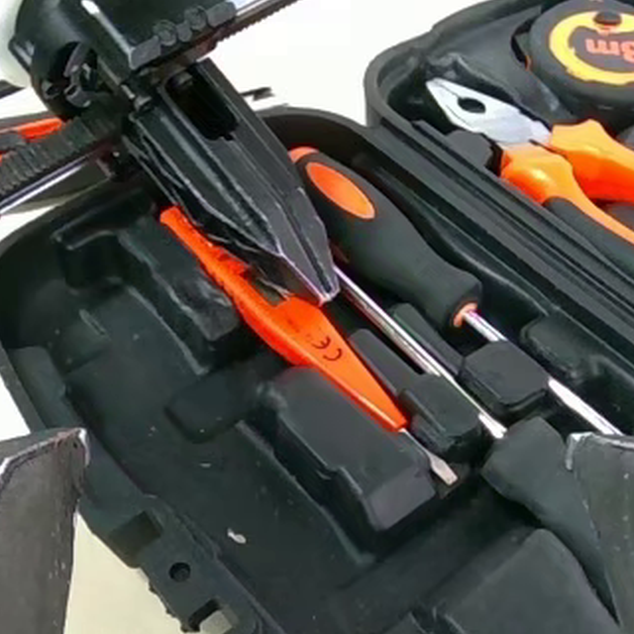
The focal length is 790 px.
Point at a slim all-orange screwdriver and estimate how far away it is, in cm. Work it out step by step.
Pixel: (284, 317)
Edge pixels: (295, 365), (330, 319)
Size in the image = sqrt((330 - 295)^2 + (365 - 319)^2) = 58 px
True size: about 1.7 cm
Distance = focal length * true size / size in the image = 790 * 1.7 / 58 = 23.2 cm
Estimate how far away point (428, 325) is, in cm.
22.4
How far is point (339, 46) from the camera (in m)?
0.321
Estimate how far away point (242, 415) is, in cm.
22.1
